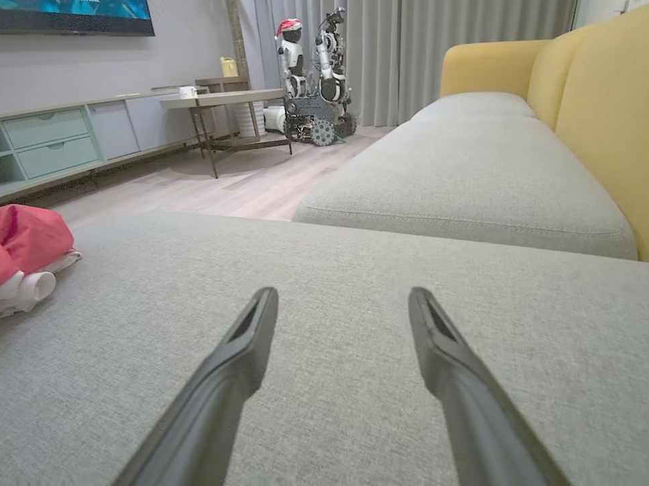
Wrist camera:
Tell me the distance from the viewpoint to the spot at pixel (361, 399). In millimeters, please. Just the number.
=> 177
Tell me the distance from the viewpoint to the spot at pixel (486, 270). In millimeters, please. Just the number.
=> 288
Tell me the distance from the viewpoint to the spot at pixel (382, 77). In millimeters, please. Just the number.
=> 3399
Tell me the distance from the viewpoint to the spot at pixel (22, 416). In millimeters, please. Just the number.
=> 195
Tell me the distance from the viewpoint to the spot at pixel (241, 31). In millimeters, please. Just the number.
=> 3222
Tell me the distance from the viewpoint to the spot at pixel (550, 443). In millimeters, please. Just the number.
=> 143
